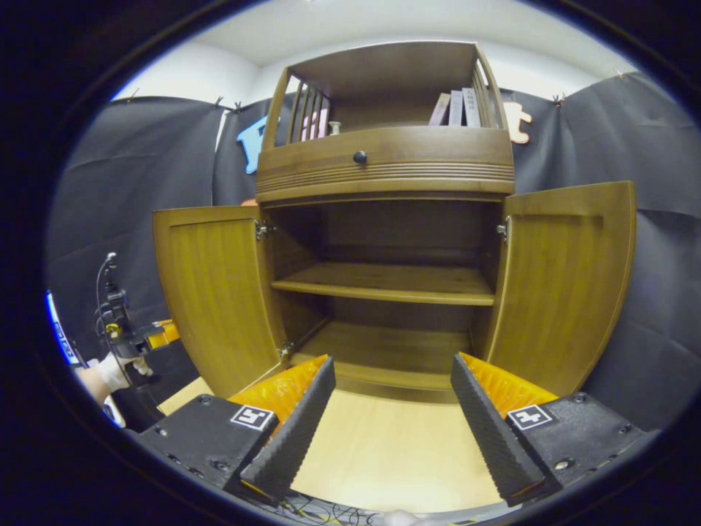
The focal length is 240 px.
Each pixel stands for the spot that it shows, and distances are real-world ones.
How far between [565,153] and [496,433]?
131.3 cm

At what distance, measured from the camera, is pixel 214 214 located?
414 millimetres

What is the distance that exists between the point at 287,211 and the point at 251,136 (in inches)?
28.04

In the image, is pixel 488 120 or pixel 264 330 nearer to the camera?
pixel 488 120

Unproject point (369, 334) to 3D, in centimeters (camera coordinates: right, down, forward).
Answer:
(6.4, 29.4, 81.3)

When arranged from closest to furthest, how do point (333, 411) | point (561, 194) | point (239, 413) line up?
point (239, 413)
point (561, 194)
point (333, 411)

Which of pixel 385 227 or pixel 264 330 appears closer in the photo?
pixel 264 330

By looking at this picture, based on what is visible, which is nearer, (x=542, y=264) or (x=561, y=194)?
(x=561, y=194)

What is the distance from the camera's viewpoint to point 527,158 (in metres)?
0.71

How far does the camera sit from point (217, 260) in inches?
17.35

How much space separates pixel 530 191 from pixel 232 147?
143.1cm

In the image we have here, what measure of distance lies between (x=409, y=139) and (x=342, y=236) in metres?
0.52

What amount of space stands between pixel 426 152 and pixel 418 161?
1.05 inches

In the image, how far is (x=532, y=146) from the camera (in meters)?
0.69

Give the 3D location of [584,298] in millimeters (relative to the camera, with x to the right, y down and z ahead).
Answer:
(204, 35, 126)

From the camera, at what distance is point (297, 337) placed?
710 mm

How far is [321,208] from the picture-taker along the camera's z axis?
0.83 metres

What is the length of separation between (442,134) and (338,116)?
25.01 inches

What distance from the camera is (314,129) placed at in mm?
676

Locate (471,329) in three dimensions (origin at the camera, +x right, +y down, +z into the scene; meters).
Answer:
(0.417, 0.267, 0.710)

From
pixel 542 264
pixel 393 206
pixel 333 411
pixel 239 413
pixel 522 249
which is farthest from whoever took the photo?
pixel 393 206

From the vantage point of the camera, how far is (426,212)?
0.75 m

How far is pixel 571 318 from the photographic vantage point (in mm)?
144
